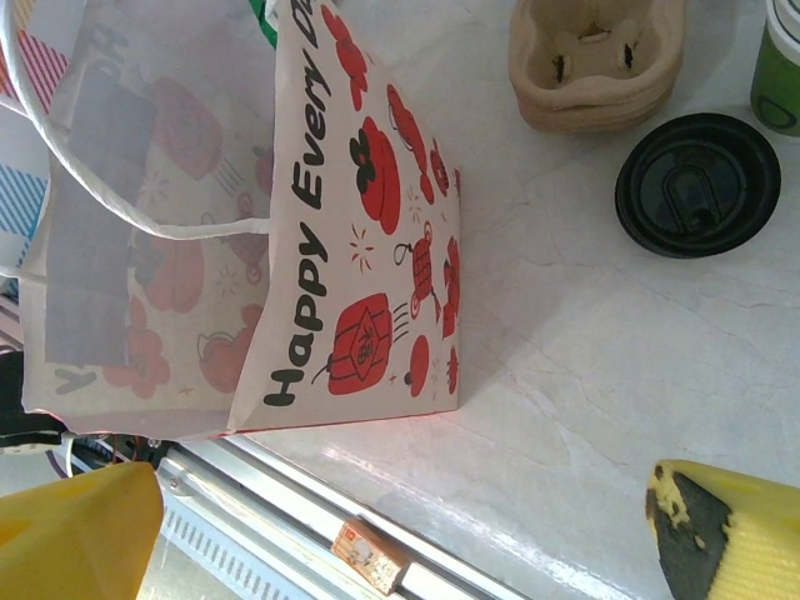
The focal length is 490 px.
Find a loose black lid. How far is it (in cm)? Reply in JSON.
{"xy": [698, 184], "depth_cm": 32.4}
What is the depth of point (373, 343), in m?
0.230
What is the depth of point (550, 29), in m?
0.352
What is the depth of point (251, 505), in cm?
46.1
